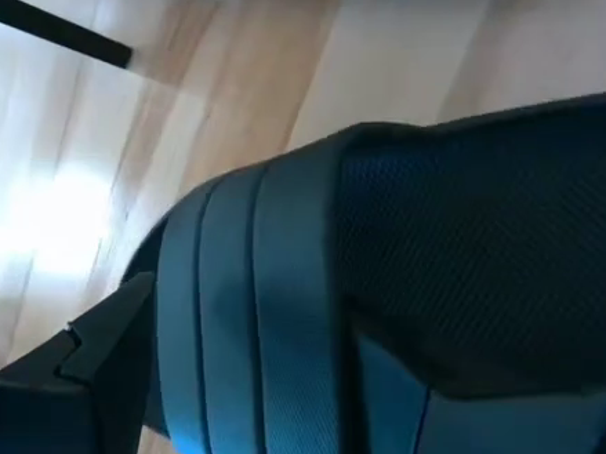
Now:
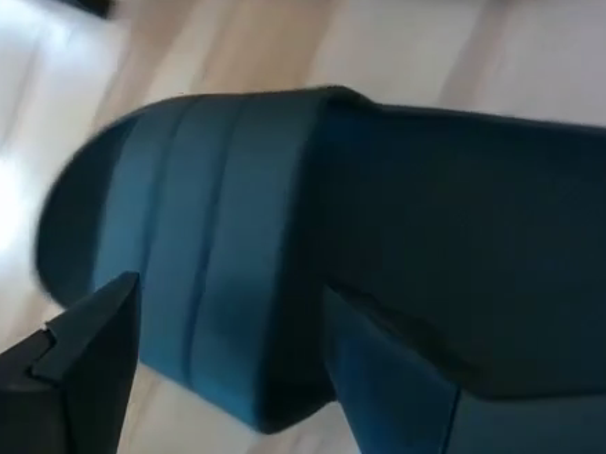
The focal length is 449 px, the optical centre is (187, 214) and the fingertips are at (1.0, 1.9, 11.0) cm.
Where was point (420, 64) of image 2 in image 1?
[418, 79]
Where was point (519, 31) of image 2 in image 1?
[521, 34]
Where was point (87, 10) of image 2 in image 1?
[108, 62]
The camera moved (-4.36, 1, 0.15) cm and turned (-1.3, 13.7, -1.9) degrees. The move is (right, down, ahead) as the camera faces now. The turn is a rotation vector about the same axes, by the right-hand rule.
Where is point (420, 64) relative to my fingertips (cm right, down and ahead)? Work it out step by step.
In image 1: (418, 79)
Lens distortion: small
With the camera's turn undone = (418, 79) rotated by (1.3, -13.7, 1.9) degrees = (300, 85)
Shift in x = 300 - 420 = -120 px
Pixels from centre = 300 - 187 = 113 px
Depth = (focal length * move right - pixels from centre * move ahead) / shift = (449 * (-4.36) - 113 * 0.15) / (-120) = (-1957.64 - 16.95) / (-120) = -1974.59 / (-120) = 16.5 cm
Right of the camera ≈ 8.7 cm
Down from the camera ≈ -5.6 cm
From the fingertips = (right, down, depth) - fingertips = (8.7, -5.6, 16.5) - (1.0, 1.9, 11.0) = (7.7, -7.5, 5.5) cm
Between the fingers? no
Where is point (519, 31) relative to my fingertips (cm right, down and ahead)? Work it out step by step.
In image 1: (521, 34)
Lens distortion: small
With the camera's turn undone = (521, 34) rotated by (1.3, -13.7, 1.9) degrees = (384, 55)
Shift in x = 384 - 519 = -135 px
Pixels from centre = 384 - 187 = 197 px
Depth = (focal length * move right - pixels from centre * move ahead) / shift = (449 * (-4.36) - 197 * 0.15) / (-135) = (-1957.64 - 29.55) / (-135) = -1987.19 / (-135) = 14.7 cm
Right of the camera ≈ 11.1 cm
Down from the camera ≈ -6.1 cm
From the fingertips = (right, down, depth) - fingertips = (11.1, -6.1, 14.7) - (1.0, 1.9, 11.0) = (10.1, -8.0, 3.7) cm
Between the fingers? no
